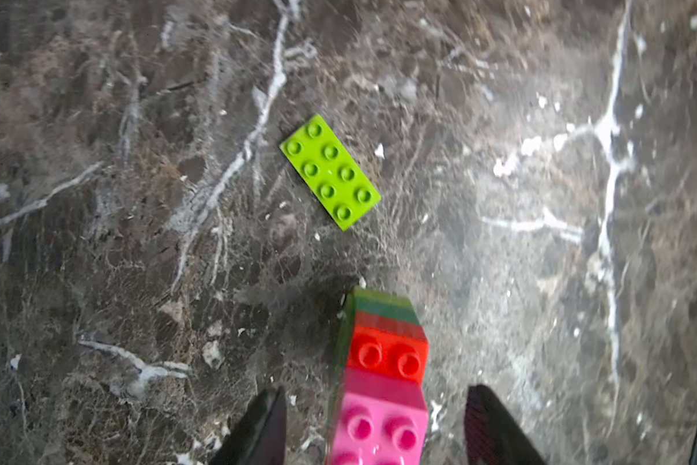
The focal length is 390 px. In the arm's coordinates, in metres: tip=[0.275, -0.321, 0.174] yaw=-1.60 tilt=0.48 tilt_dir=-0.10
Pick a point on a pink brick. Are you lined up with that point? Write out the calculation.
Pink brick: pixel (373, 461)
Where the gripper would land: (364, 312)
Offset right in the picture ≈ 0.002 m
Offset up in the picture ≈ -0.041 m
Picture right, in the arm's axes = (cos(yaw), sin(yaw)) = (cos(-1.60), sin(-1.60)) = (-0.029, -1.000)
Picture up, in the arm's axes = (-sin(yaw), cos(yaw)) = (1.000, -0.029)
Move = offset right × picture right + offset up × picture up = 0.002 × (-0.029, -1.000) + (-0.041) × (1.000, -0.029) = (-0.041, -0.001) m
Goal = tip + move = (0.275, -0.321) + (-0.041, -0.001) = (0.234, -0.322) m
Length of the move = √((-0.041)² + (-0.001)²) = 0.041 m
Lined up (within 0.02 m)? 0.041 ≥ 0.02, so no
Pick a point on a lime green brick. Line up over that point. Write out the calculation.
Lime green brick: pixel (334, 177)
Where the gripper would land: (364, 312)
Offset right in the picture ≈ -0.017 m
Offset up in the picture ≈ 0.056 m
Picture right, in the arm's axes = (cos(yaw), sin(yaw)) = (cos(-1.60), sin(-1.60)) = (-0.029, -1.000)
Picture up, in the arm's axes = (-sin(yaw), cos(yaw)) = (1.000, -0.029)
Move = offset right × picture right + offset up × picture up = -0.017 × (-0.029, -1.000) + 0.056 × (1.000, -0.029) = (0.056, 0.015) m
Goal = tip + move = (0.275, -0.321) + (0.056, 0.015) = (0.331, -0.306) m
Length of the move = √(0.056² + 0.015²) = 0.058 m
Lined up already (within 0.02 m)? 0.058 ≥ 0.02, so no
